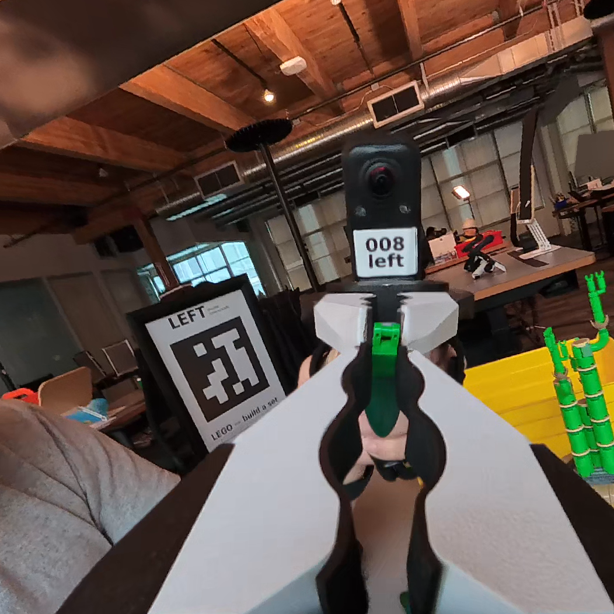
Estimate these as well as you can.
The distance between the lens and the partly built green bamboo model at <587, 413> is 390 mm.
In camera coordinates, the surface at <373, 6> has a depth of 5581 mm.
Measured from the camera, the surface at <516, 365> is 688 mm away.
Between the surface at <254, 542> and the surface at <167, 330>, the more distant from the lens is the surface at <167, 330>.
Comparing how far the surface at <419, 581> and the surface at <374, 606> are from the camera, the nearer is the surface at <419, 581>.
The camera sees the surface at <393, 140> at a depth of 277 mm.
